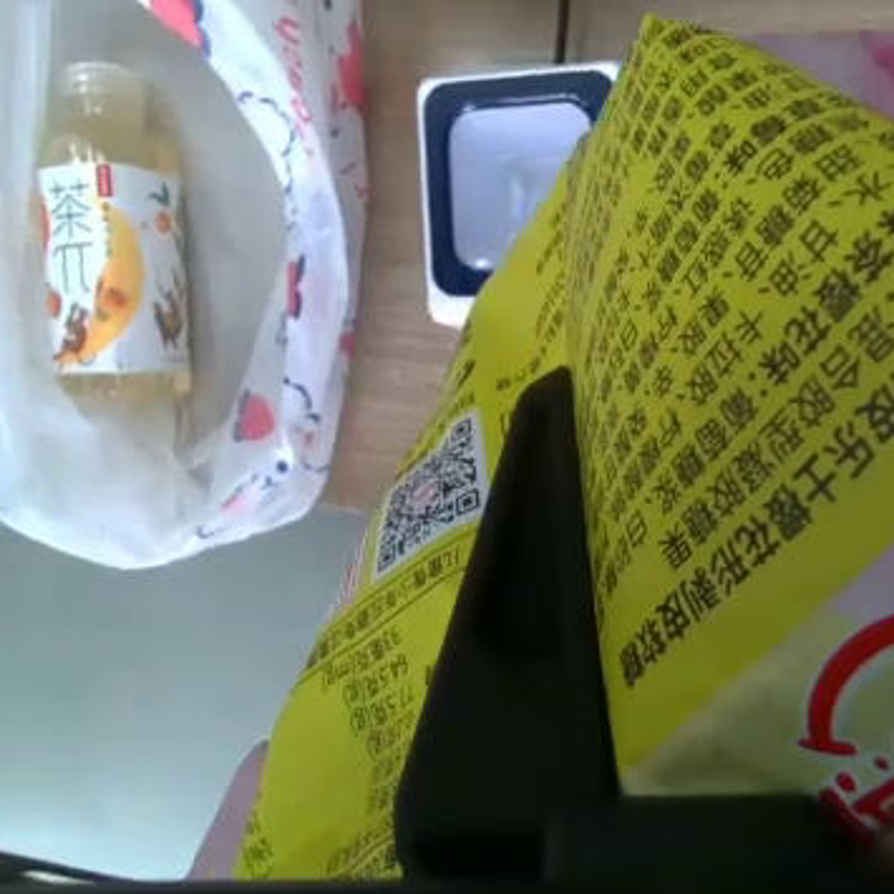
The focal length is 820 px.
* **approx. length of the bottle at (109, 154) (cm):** 17.8
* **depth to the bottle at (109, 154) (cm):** 42.6
